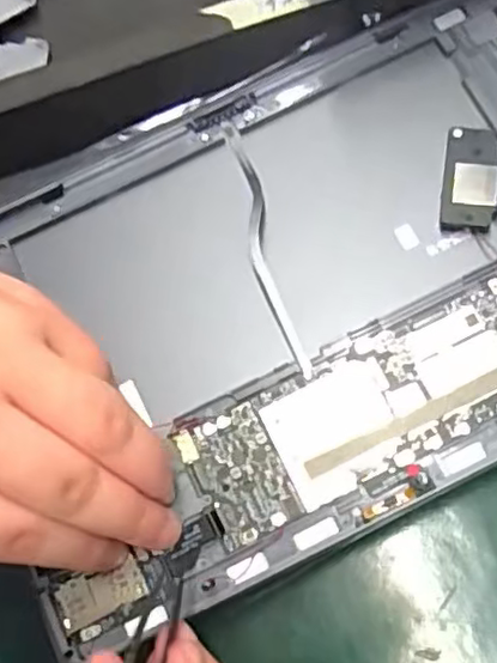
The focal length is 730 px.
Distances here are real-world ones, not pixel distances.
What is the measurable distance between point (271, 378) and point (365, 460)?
0.144 ft

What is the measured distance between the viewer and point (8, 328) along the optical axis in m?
0.21

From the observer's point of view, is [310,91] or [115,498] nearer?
[115,498]

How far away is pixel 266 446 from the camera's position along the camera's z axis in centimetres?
24.4

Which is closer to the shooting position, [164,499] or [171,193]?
[164,499]

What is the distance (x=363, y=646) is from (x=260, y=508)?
6.1cm

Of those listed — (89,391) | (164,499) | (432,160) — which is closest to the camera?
(89,391)

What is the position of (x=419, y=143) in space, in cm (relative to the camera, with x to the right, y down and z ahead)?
(6.4, -6.7, 27.7)

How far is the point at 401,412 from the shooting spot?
240 mm

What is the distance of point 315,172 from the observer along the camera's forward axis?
0.934ft

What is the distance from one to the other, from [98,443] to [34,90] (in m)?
0.16

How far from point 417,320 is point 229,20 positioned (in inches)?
5.22

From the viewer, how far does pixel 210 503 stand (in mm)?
241

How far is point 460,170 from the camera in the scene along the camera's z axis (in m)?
0.27

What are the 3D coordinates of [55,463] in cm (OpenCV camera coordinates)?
(-5.1, 3.7, 19.9)

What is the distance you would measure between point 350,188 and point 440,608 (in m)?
0.16

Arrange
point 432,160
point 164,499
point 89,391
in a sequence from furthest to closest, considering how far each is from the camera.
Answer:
point 432,160 > point 164,499 > point 89,391

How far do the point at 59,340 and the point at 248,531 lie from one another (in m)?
0.08

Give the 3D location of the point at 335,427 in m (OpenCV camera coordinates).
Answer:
(0.030, 0.033, 0.243)

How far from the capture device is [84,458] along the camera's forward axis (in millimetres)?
204

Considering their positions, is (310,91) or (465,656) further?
(310,91)

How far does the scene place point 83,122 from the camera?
30.3cm

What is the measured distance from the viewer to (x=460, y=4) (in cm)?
29.6
